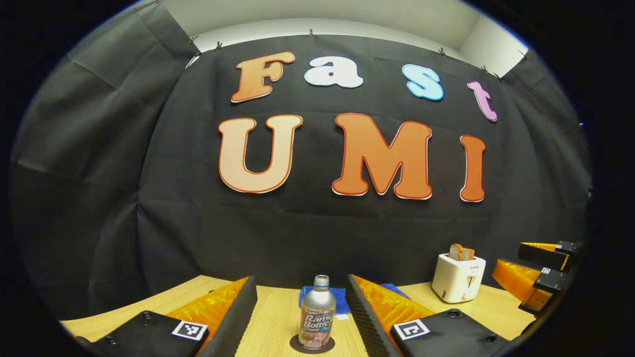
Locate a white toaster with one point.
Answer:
(457,276)

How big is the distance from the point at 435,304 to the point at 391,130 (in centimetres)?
73.5

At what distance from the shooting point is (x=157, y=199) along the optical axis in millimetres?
627

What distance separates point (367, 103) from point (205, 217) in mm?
808

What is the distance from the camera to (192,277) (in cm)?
59.7

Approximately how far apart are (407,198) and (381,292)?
23.95 inches

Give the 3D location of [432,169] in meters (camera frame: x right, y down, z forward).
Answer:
(0.443, -0.049, 0.664)

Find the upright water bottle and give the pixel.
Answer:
(316, 311)

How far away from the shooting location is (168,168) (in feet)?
2.16

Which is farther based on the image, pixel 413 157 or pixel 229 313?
pixel 413 157

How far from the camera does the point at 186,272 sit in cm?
59.7

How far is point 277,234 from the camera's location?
63.9 cm

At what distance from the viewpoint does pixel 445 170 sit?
66.9cm

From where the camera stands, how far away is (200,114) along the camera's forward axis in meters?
0.72

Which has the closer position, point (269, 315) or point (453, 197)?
point (269, 315)

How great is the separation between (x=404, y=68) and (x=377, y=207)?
787mm

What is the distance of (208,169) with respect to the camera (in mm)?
668

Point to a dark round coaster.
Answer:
[314,351]

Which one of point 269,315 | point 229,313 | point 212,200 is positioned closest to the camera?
point 229,313

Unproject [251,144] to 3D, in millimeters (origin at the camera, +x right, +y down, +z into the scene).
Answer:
(-242, -149, 693)
